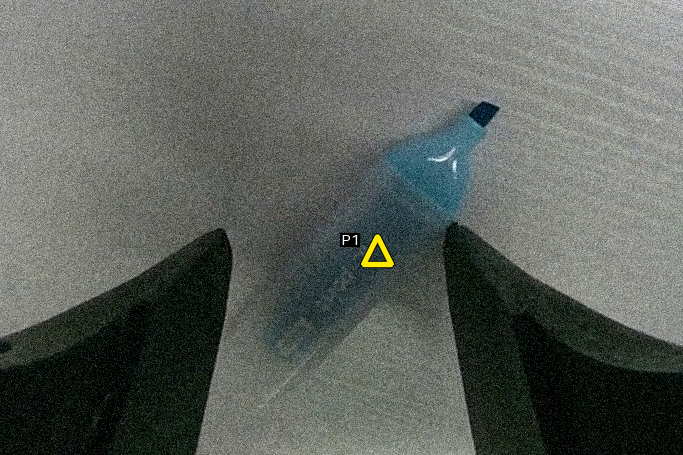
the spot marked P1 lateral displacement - 11 mm to the right.
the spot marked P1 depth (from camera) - 150 mm.
